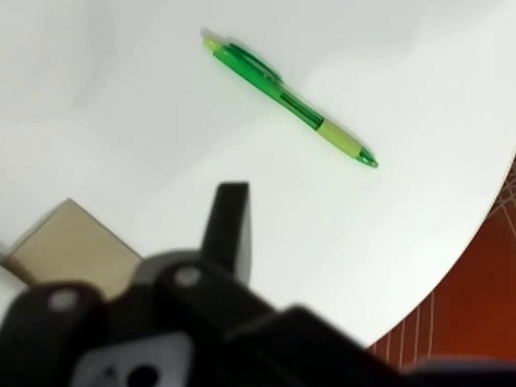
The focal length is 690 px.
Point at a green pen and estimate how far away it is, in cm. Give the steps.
Position in the image: (229, 54)
Edges: (206, 35), (377, 164)
Span in the image = sqrt((377 - 206)^2 + (164 - 35)^2) = 214 px
Physical span ≈ 13.8 cm
Depth = focal length * physical span / span in the image = 690 * 13.8 / 214 = 44.5 cm
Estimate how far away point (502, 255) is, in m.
0.808
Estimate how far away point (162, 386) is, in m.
0.115
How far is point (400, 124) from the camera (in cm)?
45.0
